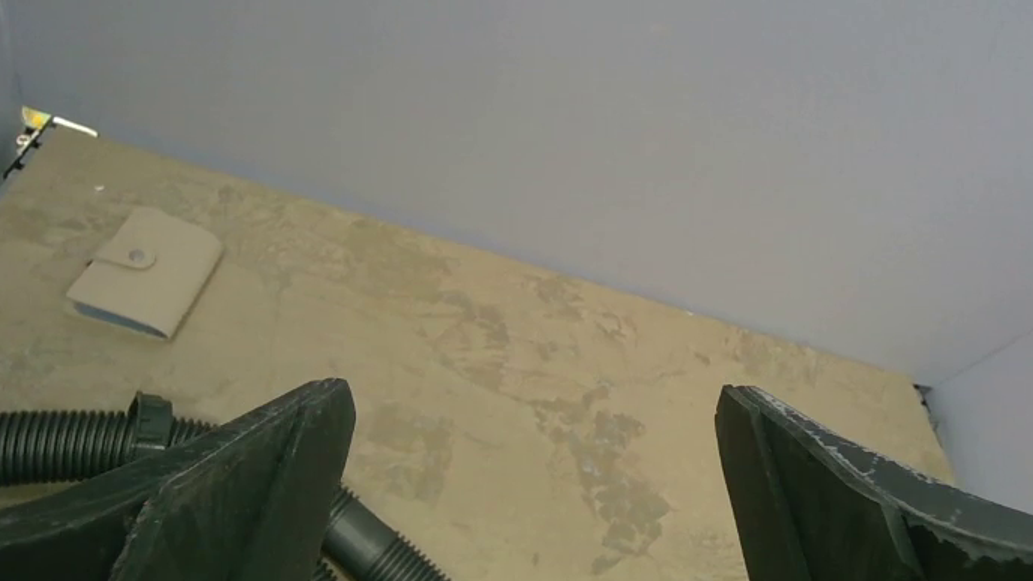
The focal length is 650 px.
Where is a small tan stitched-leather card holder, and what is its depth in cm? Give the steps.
Pixel: (134, 292)
Edge pixels: (101, 246), (192, 302)
Apparent size = √((192 - 101)² + (302 - 246)²) = 107 px
Real size ≈ 8.5 cm
Depth = focal length × real size / apparent size = 650 × 8.5 / 107 = 51.6 cm
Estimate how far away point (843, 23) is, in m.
0.550
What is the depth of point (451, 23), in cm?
53.9
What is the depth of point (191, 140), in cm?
61.6
